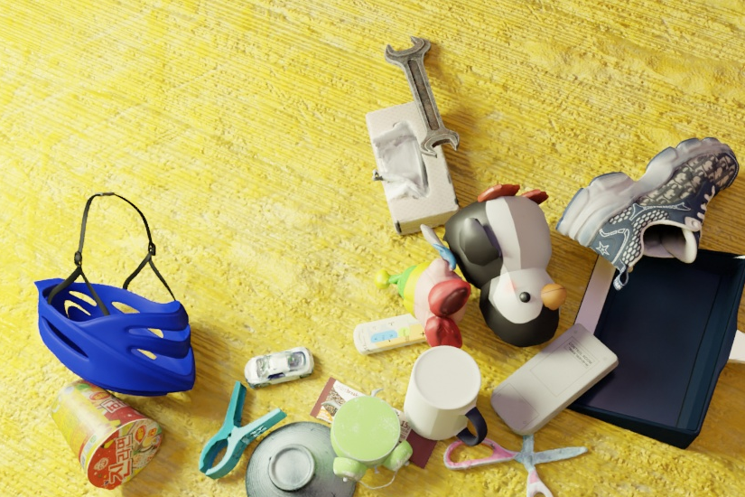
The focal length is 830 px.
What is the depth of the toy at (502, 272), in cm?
101.5
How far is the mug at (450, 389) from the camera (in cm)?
96.0
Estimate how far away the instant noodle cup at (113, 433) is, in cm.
100.0
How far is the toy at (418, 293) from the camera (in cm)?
100.7
